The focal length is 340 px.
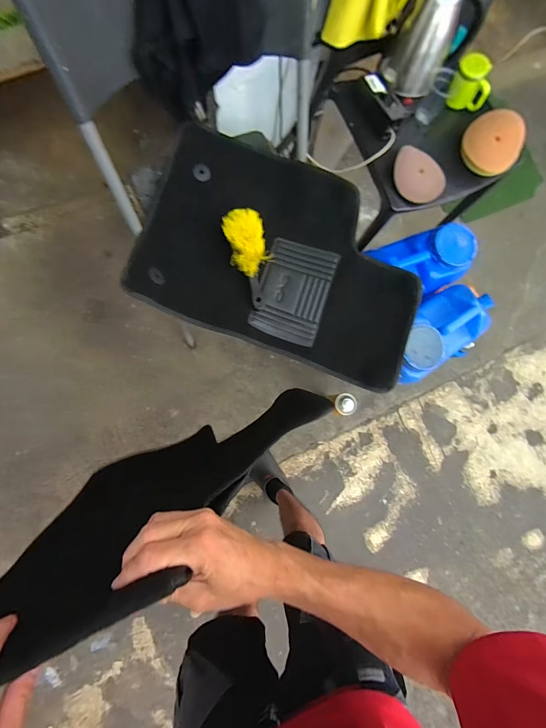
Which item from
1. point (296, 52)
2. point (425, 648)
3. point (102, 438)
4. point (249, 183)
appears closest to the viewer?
point (425, 648)

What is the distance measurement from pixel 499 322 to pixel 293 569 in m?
1.324

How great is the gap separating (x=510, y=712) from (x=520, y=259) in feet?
4.765

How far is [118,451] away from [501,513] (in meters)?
1.341

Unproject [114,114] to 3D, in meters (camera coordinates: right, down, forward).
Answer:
(-0.538, -0.848, 1.149)

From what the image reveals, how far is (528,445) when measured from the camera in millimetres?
1253

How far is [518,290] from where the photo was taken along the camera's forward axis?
127.9 centimetres

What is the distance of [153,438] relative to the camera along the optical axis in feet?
3.604

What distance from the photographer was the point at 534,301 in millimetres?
1282

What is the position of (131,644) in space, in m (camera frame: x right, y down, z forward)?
(-0.427, 0.844, 1.016)

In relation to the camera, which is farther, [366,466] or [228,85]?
[366,466]

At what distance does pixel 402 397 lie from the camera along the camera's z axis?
1224 mm

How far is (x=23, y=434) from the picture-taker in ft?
3.416

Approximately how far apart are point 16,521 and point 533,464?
1.739 meters

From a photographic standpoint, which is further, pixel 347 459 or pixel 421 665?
pixel 347 459

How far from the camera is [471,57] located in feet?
2.647

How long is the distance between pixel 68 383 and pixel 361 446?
3.263 ft

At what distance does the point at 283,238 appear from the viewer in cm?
83.5

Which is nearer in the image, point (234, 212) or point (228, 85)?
point (234, 212)

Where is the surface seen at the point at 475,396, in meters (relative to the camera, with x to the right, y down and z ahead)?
(0.753, 0.119, 1.256)

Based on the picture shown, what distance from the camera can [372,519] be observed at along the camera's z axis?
1.162m

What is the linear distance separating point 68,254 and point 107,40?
759 millimetres

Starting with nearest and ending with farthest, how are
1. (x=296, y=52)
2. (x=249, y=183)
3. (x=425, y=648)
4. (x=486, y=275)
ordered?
1. (x=425, y=648)
2. (x=296, y=52)
3. (x=249, y=183)
4. (x=486, y=275)
